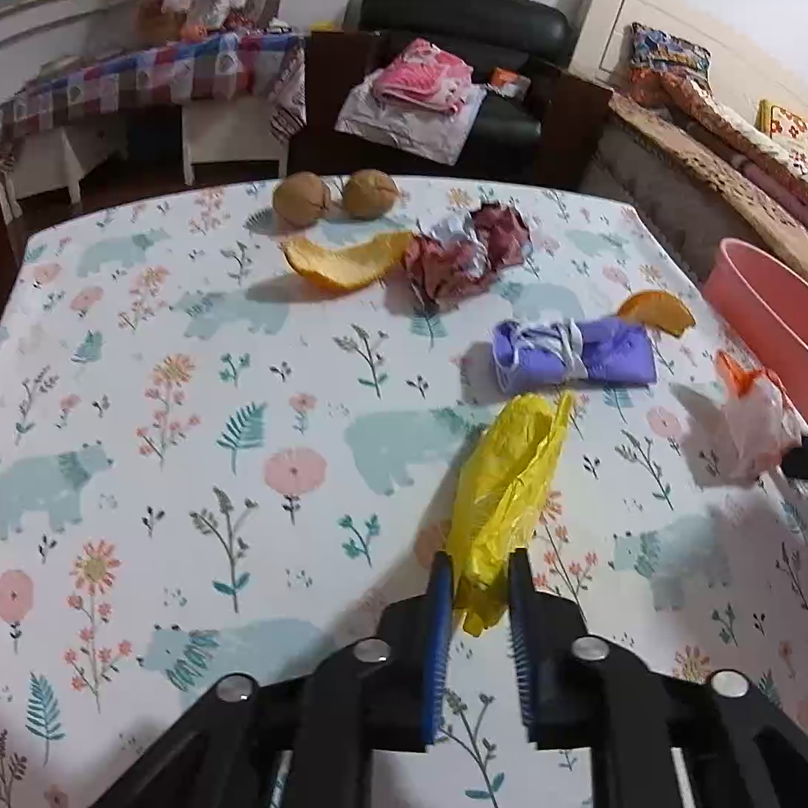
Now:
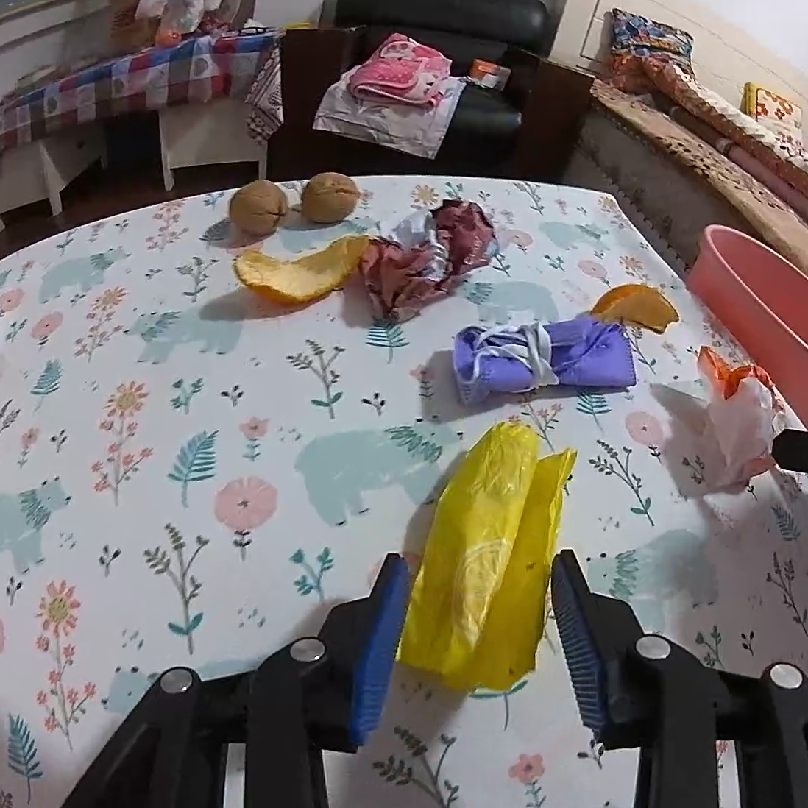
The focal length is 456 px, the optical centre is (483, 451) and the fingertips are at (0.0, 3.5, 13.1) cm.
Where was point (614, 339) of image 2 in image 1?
[637, 340]
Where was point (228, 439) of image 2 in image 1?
[277, 411]
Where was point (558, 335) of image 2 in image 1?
[588, 333]
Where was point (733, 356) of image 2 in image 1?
[746, 362]
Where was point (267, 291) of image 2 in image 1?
[316, 277]
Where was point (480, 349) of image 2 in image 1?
[518, 341]
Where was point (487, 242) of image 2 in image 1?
[523, 244]
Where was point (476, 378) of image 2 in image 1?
[515, 367]
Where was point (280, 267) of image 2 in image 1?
[325, 256]
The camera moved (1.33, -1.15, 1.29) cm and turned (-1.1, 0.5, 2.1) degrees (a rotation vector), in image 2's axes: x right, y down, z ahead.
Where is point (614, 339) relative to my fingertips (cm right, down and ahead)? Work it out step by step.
In image 1: (637, 340)
Lens distortion: too large to triangulate
Depth by eye ≈ 22.3 cm
Right of the camera ≈ 6.7 cm
Down from the camera ≈ -5.8 cm
Offset = (right, down, depth) - fingertips = (6.7, -5.8, 22.3) - (0.0, 3.5, 13.1) = (6.7, -9.3, 9.2) cm
Between the fingers? no
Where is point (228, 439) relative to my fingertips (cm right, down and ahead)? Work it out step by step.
In image 1: (277, 411)
Lens distortion: too large to triangulate
Depth by eye ≈ 15.6 cm
Right of the camera ≈ -9.8 cm
Down from the camera ≈ -0.4 cm
Offset = (right, down, depth) - fingertips = (-9.8, -0.4, 15.6) - (0.0, 3.5, 13.1) = (-9.8, -3.9, 2.5) cm
Between the fingers? no
